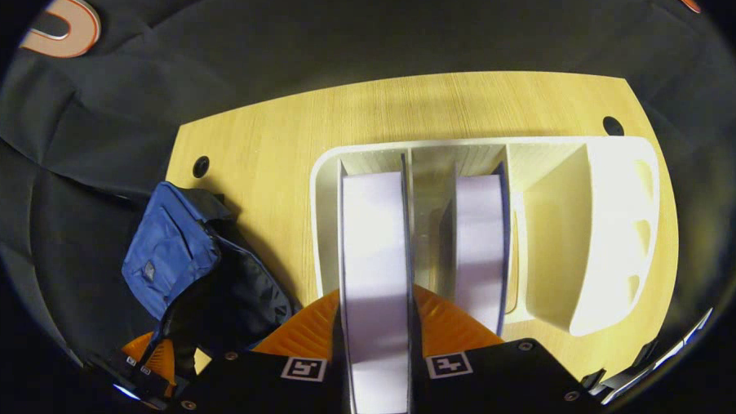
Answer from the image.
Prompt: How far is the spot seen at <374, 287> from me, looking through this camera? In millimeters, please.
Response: 129

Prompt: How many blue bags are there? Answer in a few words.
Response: One blue bag.

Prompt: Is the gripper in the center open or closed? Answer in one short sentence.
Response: It is closed around a thick book or binder-like object.

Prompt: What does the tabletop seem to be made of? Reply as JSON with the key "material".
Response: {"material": "wood"}

